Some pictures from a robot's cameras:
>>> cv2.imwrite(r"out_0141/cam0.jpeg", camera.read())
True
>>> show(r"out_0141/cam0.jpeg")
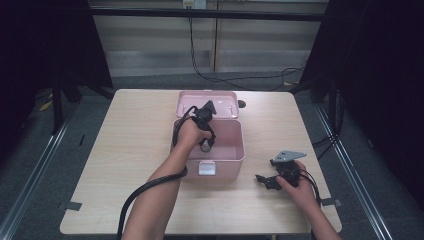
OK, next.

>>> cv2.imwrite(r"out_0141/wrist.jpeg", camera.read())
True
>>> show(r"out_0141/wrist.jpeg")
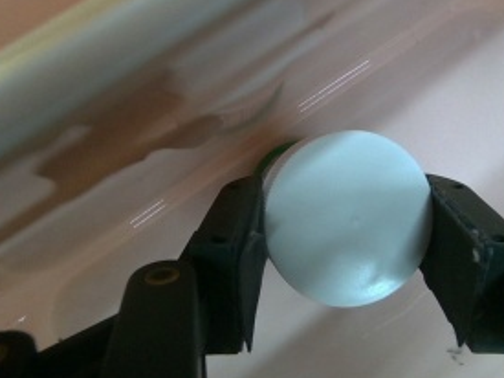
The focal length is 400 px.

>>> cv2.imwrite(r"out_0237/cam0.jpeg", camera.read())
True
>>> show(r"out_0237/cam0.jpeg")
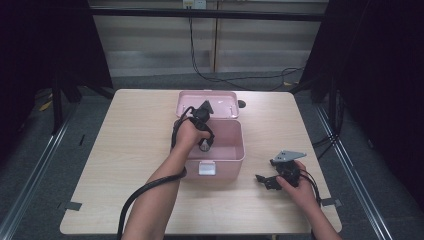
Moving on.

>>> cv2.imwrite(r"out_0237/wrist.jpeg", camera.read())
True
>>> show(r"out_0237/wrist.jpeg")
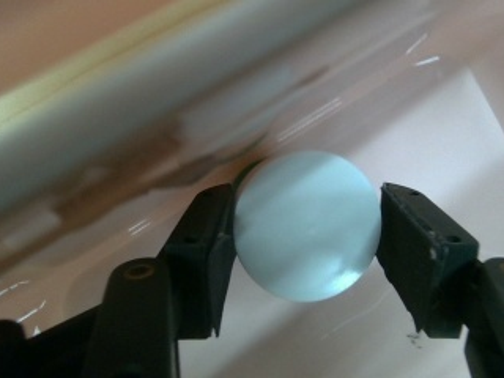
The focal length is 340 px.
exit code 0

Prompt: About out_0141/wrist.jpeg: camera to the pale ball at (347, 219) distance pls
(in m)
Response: Its depth is about 0.086 metres.

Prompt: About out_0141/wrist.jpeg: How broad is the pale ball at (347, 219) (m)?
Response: roughly 0.037 metres

